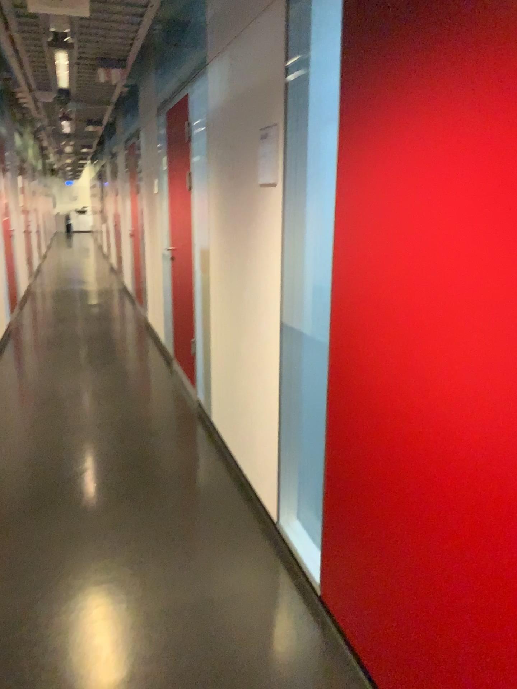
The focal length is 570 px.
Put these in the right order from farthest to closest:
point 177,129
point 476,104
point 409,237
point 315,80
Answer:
point 177,129 > point 315,80 > point 409,237 > point 476,104

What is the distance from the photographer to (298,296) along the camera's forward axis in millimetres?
2223

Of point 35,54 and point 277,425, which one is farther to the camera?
point 35,54

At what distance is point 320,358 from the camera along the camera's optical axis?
6.95 feet

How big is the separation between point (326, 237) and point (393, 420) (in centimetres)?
76

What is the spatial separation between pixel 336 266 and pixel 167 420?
2.46 metres

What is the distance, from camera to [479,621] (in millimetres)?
1160

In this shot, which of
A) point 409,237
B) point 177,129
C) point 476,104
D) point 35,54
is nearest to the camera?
point 476,104

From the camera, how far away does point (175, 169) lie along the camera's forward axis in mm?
4012

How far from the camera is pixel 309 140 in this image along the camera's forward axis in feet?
6.64

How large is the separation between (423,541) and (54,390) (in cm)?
366

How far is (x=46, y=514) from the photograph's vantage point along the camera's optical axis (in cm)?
268

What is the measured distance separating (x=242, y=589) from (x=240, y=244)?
4.78 feet

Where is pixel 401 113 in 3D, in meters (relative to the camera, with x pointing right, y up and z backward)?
(0.33, 0.52, -1.32)

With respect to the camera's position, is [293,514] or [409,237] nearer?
[409,237]

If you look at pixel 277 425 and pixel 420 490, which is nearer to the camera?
pixel 420 490

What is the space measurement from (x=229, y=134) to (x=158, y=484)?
1791 millimetres

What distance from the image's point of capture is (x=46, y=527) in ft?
8.43

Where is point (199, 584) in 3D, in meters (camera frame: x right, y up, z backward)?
(-0.22, -0.95, -2.19)

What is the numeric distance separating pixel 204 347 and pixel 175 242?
1.02 metres

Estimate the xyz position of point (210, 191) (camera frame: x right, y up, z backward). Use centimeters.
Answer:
(-26, 80, -313)

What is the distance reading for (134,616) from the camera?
2.01 metres

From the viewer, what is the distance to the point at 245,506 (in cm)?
278
